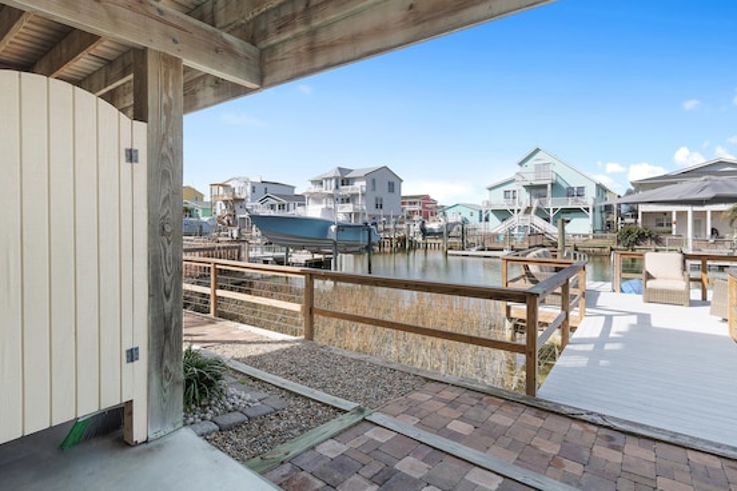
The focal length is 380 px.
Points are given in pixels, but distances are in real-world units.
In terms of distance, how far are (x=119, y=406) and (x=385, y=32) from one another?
2505 millimetres

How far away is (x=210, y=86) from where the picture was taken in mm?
3130

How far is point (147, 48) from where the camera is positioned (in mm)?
2099

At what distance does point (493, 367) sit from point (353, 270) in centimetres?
1603

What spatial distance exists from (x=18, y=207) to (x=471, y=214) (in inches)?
1714

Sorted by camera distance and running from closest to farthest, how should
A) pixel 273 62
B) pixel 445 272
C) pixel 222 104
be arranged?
pixel 273 62
pixel 222 104
pixel 445 272

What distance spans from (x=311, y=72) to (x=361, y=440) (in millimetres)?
2323

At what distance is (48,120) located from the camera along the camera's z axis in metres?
1.77

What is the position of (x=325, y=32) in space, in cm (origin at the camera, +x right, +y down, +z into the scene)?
(-27, -132, 236)

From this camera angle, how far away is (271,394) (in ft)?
10.0

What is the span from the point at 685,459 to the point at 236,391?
2960 mm

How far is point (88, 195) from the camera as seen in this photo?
6.27 ft

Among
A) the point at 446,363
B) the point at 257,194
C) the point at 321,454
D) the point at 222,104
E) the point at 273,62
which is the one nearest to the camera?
the point at 321,454

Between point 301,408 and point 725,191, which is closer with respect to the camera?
point 301,408

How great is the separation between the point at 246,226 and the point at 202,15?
4055 cm

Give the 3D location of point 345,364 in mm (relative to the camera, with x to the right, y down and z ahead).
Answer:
(-227, 1173, 3755)

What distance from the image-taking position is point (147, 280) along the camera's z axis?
217 cm

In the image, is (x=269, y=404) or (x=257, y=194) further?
(x=257, y=194)

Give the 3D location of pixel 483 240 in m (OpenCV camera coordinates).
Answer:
(9.38, -0.36, 30.77)

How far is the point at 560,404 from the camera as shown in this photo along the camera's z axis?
113 inches

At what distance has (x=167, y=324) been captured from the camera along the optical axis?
228 cm

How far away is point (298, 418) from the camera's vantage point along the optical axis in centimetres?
266

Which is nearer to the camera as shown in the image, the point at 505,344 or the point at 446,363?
the point at 505,344
